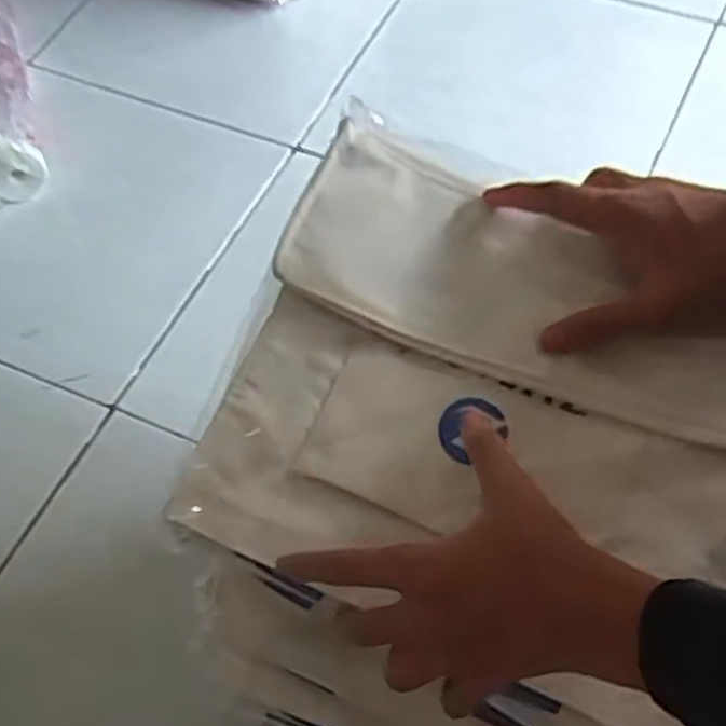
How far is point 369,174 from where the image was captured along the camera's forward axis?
1.585 feet

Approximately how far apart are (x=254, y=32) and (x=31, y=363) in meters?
0.541

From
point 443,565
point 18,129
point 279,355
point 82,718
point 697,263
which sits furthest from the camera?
point 18,129

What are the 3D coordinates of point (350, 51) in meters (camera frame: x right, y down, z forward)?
(-0.015, -0.388, 1.158)

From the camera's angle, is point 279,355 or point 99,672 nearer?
point 279,355

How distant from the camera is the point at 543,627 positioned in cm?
32.6

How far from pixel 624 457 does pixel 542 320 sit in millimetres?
84

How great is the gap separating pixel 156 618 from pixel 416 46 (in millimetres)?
791

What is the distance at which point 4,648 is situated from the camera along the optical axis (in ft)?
2.394

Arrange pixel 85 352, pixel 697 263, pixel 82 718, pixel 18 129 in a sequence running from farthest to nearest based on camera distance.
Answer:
1. pixel 18 129
2. pixel 85 352
3. pixel 82 718
4. pixel 697 263

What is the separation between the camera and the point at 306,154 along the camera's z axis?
1.069 m

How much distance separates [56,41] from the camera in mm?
1212

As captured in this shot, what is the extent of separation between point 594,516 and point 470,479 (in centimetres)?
6.5

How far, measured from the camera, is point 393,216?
18.94 inches

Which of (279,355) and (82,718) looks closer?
(279,355)

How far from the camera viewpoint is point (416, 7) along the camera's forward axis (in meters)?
1.198

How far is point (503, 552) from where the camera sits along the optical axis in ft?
1.149

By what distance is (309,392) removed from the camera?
1.522 feet

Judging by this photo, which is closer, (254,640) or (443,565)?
(443,565)

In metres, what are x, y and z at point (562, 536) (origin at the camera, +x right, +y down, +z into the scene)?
(0.084, 0.074, 0.344)

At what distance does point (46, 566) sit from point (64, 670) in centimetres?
9.8

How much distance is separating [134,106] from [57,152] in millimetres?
120

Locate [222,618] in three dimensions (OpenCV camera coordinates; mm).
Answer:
(-88, 161, 512)
